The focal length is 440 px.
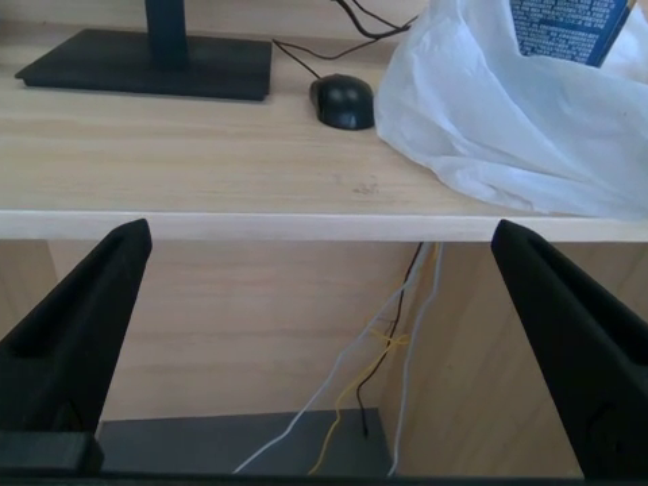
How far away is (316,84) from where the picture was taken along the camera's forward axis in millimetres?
401

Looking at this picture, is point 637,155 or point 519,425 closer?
point 637,155

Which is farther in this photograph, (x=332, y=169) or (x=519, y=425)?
(x=519, y=425)

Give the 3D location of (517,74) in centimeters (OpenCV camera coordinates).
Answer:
(11.6, -10.1, 27.7)

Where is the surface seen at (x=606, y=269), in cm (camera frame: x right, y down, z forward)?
(31.7, 3.0, 52.1)

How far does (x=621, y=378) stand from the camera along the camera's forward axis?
8.3 centimetres

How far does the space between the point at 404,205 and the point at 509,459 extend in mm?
585

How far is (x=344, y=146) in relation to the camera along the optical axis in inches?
13.88

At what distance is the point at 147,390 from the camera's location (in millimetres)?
1057

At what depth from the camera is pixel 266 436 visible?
110.4 cm

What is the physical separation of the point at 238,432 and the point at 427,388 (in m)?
0.50

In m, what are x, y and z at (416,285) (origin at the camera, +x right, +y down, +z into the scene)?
(0.188, 0.090, 0.939)

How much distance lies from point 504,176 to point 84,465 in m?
0.28

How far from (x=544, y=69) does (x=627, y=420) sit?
234 millimetres

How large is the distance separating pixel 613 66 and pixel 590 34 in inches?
7.33

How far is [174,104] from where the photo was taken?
1.263 feet

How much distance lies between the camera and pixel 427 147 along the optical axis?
325 mm

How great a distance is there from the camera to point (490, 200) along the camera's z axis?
298 millimetres

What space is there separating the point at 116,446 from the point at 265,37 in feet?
3.24

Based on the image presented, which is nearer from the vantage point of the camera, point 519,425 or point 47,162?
point 47,162

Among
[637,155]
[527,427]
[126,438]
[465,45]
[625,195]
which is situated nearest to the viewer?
[637,155]

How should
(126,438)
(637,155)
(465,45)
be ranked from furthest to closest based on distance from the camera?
(126,438) > (465,45) > (637,155)

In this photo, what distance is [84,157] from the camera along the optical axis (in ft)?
0.94
